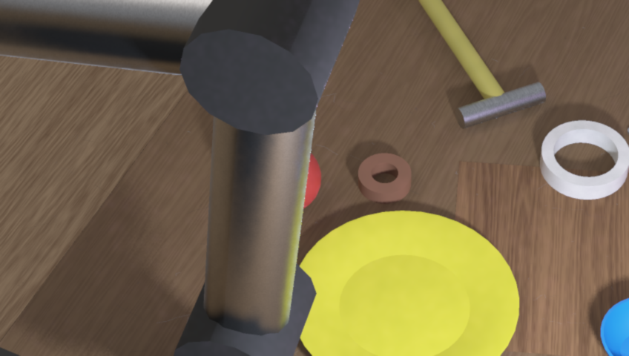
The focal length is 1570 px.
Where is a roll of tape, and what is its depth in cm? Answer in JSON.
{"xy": [384, 189], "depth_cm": 183.5}
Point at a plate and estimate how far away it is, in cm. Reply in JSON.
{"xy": [409, 290], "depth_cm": 175.7}
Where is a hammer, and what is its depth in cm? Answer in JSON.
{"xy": [480, 74], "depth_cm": 194.6}
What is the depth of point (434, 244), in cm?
179.1
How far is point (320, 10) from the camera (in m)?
1.168
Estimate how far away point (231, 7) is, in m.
1.151
